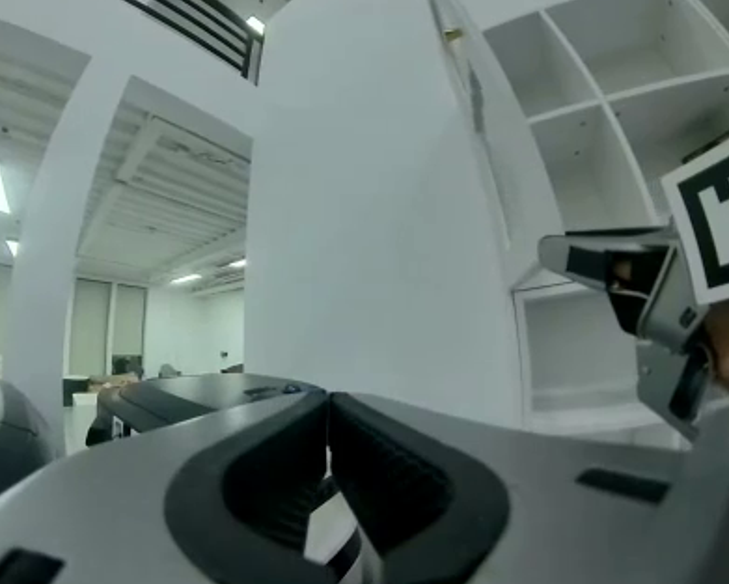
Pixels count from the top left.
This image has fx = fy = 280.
How do the point at (403, 463) and the point at (385, 159) compare, which is closer to the camera?
point at (403, 463)
Camera-to-point at (476, 362) range, in centimeters? Number only.
76.0
Find the distance between the point at (217, 99) and the camera. Report lengths in centimeters. Number only.
124.4
In terms of distance from the camera, does the point at (539, 385) exceed the point at (194, 226)? Yes or no?
no
